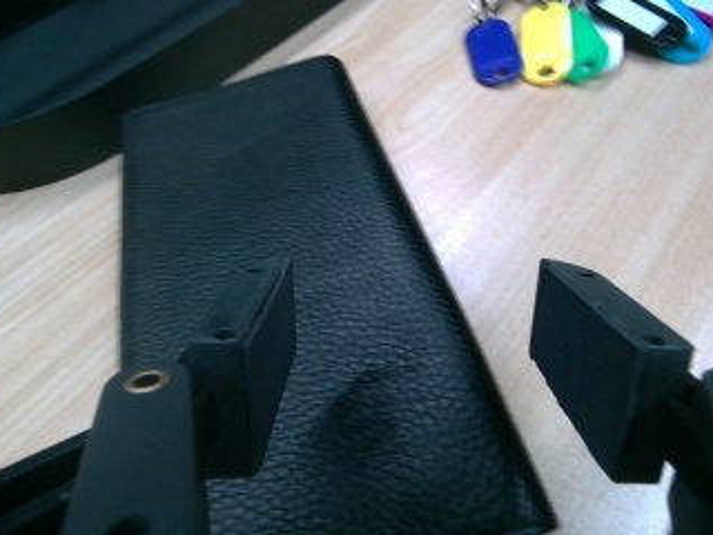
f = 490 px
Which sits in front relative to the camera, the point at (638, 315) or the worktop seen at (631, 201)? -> The point at (638, 315)
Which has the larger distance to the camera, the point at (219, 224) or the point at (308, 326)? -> The point at (219, 224)
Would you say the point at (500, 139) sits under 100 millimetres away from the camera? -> Nope
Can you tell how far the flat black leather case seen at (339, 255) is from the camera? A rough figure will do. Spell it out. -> One hundred forty-seven millimetres
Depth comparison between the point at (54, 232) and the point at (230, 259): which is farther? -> The point at (54, 232)
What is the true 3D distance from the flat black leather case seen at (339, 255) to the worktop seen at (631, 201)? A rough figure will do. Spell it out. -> One hundred six millimetres
